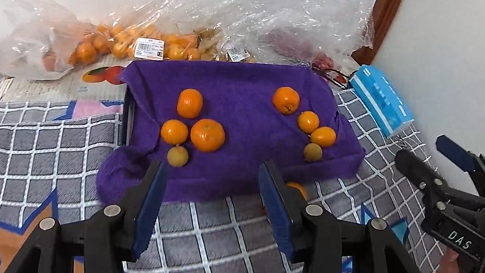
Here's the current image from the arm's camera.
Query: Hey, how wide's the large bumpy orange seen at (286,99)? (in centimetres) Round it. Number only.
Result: 4
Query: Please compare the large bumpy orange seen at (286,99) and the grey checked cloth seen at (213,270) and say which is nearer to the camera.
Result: grey checked cloth
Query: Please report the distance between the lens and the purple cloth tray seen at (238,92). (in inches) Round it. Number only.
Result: 15
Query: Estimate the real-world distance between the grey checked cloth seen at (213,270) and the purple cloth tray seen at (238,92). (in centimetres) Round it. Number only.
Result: 27
